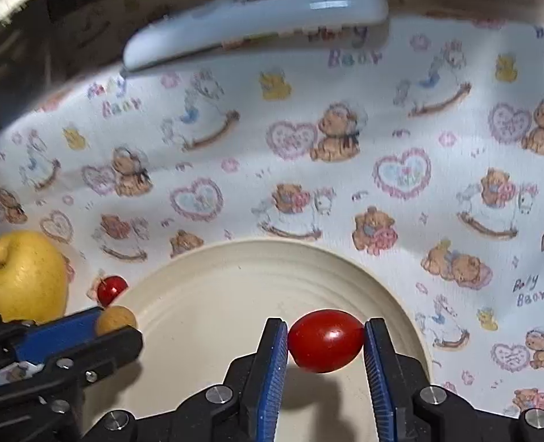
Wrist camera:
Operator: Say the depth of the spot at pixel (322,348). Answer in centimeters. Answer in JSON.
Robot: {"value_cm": 11.5}
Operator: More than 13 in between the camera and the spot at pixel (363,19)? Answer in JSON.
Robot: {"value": false}
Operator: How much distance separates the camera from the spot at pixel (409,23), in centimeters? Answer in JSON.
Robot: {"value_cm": 14.6}
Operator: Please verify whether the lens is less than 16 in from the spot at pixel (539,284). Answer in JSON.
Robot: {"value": true}
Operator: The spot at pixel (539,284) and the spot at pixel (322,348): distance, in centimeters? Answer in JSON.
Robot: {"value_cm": 19.3}
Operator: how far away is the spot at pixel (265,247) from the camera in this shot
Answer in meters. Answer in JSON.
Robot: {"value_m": 0.217}
